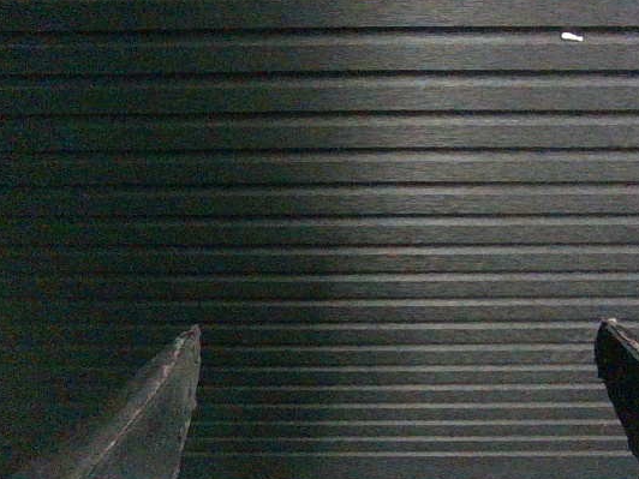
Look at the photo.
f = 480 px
the surface at [518, 137] → the tiny white fleck @ [573, 37] length: 5.8 cm.
farther of the surface at [151, 448] and the tiny white fleck @ [573, 37]: The tiny white fleck @ [573, 37].
camera range to the surface at [135, 193]: 30.4 cm.
sensor-to-surface at [407, 286] distance: 33.1 cm.
depth reading for the surface at [518, 137]: 27.3 cm.
